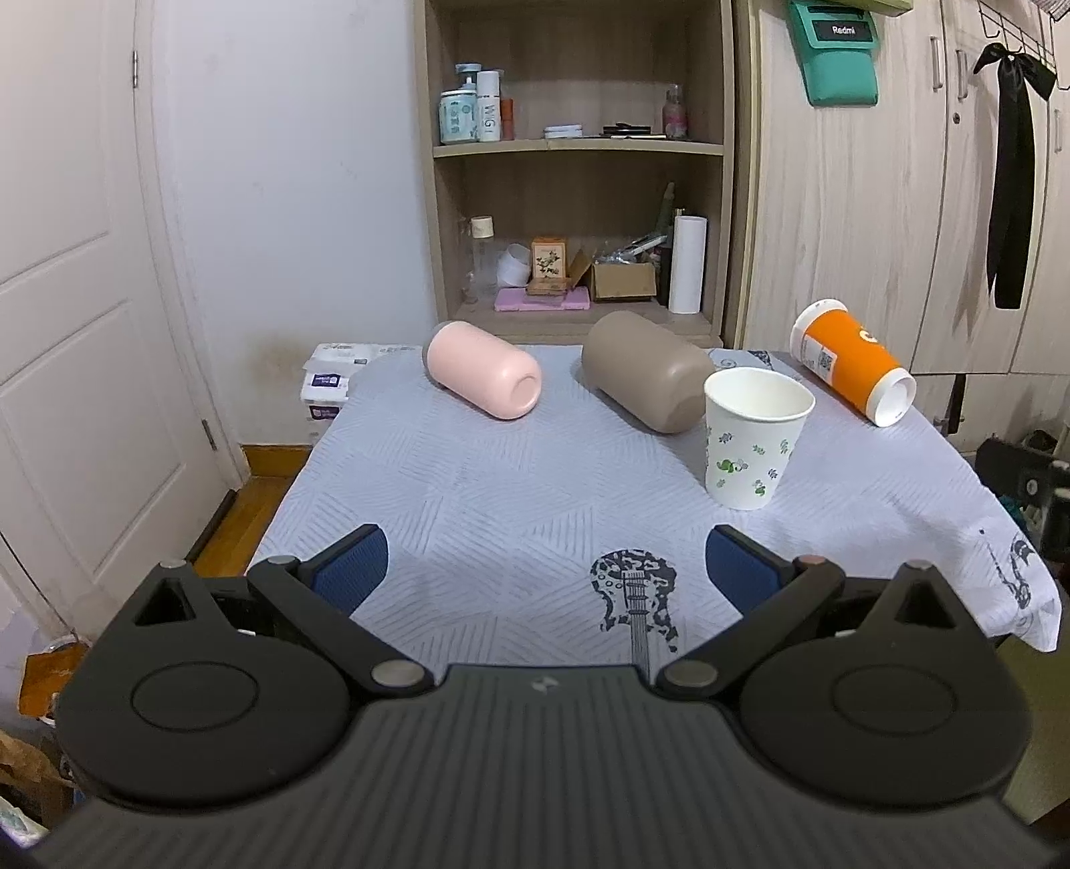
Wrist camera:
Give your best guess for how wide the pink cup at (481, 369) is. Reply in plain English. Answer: 62 millimetres
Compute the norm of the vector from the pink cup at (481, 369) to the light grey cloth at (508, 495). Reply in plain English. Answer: It's about 116 millimetres.
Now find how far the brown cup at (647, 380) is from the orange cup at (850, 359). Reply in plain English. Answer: ~222 millimetres
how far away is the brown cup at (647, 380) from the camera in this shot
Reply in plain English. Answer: I'd estimate 381 millimetres.
